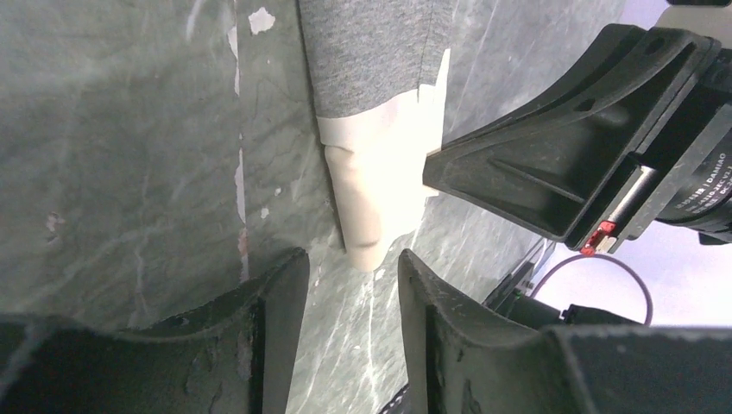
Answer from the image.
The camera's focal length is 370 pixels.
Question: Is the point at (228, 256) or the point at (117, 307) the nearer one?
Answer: The point at (117, 307)

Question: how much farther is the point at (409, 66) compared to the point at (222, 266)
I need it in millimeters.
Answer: ~23 millimetres

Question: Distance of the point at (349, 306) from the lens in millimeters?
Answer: ~195 millimetres

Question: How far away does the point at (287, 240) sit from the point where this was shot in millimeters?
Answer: ~143 millimetres

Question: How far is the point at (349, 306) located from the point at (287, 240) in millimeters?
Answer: ~69 millimetres

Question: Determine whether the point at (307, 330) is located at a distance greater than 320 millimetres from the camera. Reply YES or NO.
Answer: NO

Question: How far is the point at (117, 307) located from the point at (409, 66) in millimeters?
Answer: ~127 millimetres

